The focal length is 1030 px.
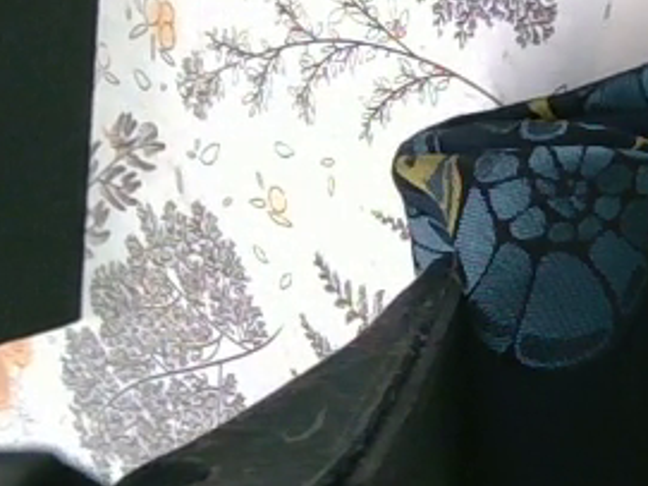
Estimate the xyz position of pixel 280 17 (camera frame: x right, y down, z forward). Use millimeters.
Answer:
(-9, -54, 253)

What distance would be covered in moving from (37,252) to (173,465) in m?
0.29

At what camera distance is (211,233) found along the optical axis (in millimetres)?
304

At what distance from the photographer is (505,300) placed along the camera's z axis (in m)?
0.12

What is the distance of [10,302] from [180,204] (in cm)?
8.4

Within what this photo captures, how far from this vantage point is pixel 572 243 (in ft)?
0.39

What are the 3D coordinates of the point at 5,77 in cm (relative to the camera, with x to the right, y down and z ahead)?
(-8.9, -4.9, 32.5)

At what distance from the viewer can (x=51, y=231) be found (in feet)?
1.19

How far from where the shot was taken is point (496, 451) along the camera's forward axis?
12.5 cm

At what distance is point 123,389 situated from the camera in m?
0.38

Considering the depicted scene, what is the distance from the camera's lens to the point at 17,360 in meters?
0.45

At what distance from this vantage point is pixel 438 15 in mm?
207

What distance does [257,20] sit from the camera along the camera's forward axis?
0.26m

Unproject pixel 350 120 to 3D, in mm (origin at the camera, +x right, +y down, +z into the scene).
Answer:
(7, -28, 240)
